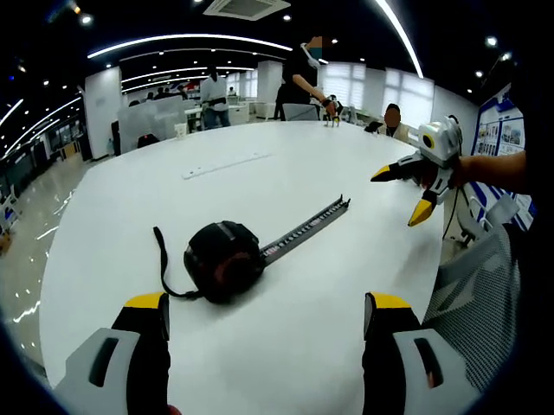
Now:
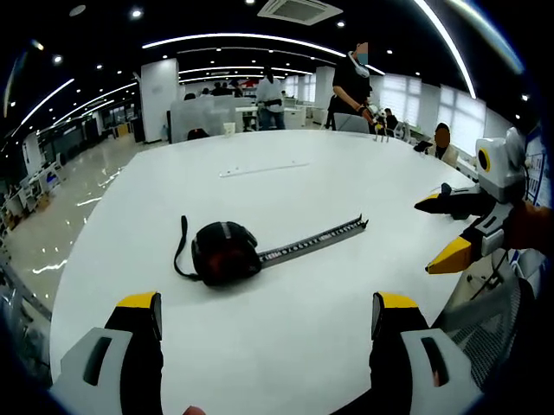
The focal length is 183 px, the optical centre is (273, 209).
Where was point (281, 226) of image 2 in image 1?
[266, 219]
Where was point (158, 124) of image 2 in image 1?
[104, 139]
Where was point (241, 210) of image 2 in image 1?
[218, 209]
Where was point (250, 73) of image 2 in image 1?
[192, 74]
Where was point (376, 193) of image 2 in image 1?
[344, 174]
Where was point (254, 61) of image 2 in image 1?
[195, 62]
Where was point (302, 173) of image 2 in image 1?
[267, 164]
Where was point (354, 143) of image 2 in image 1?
[307, 130]
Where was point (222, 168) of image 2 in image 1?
[182, 170]
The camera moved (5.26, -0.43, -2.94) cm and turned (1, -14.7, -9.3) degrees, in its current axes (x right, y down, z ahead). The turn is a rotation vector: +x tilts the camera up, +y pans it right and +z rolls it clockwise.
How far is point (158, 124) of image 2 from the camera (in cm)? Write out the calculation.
Same point in image 1: (104, 139)
Lens distortion: too large to triangulate
Depth by eye ≈ 357.7 cm
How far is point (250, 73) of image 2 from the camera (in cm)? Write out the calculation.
Same point in image 1: (192, 74)
Lens distortion: too large to triangulate
Depth by eye ≈ 510.8 cm
